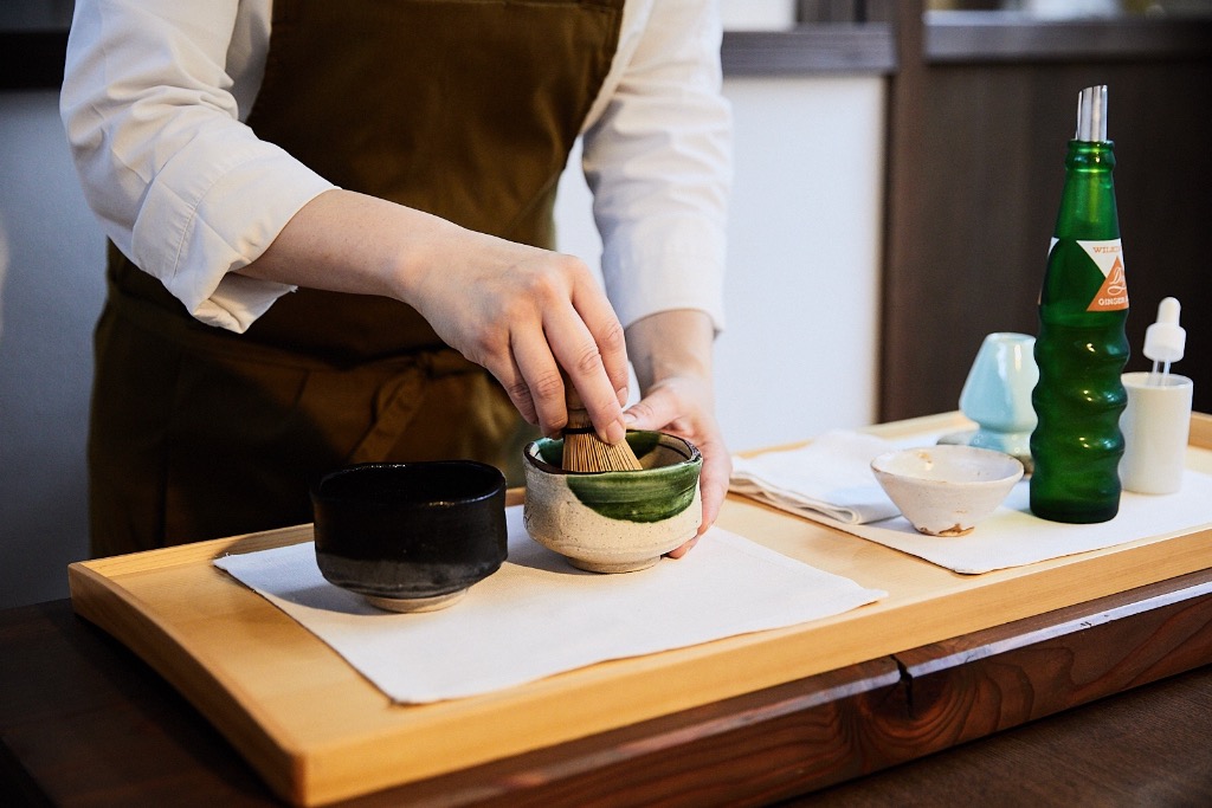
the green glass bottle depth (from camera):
134.4 cm
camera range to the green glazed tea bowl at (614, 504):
120.5 cm
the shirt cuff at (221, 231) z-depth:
126.5 cm
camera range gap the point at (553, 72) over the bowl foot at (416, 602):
40.6 cm
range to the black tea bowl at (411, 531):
112.9 cm
